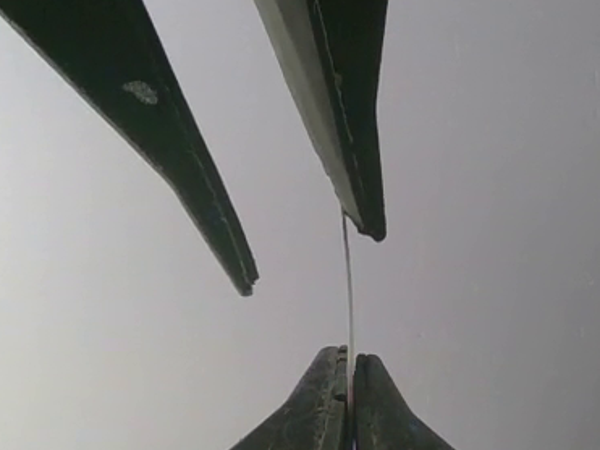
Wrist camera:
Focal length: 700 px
Tell me the distance from the camera to pixel x=206, y=301.
645 mm

Looking at this photo, what's the depth of pixel x=52, y=386?
645 mm

What depth would a depth sensor at the camera report for pixel x=405, y=271?
659 mm

Could you estimate how far pixel x=599, y=5 is from the camera?
691 mm

Which is closer: pixel x=476, y=382, pixel x=409, y=442?
pixel x=409, y=442

